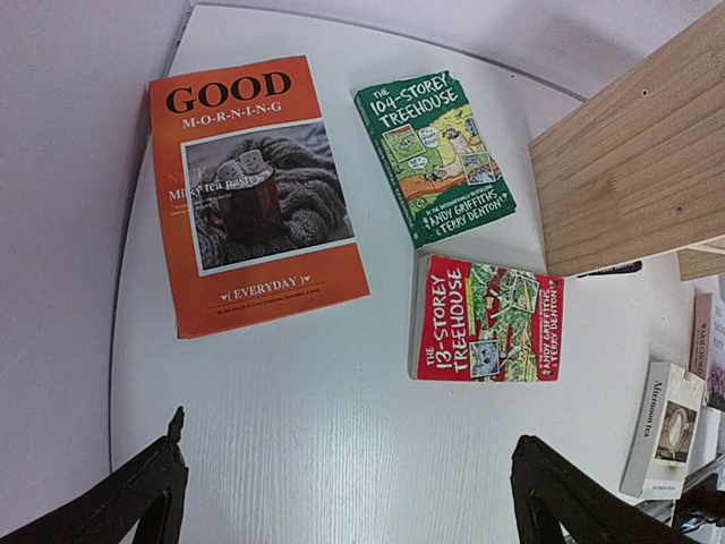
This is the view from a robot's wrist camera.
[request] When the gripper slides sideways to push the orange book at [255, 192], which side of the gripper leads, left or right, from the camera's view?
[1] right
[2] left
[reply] 2
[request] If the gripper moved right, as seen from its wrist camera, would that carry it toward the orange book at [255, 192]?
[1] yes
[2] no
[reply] 2
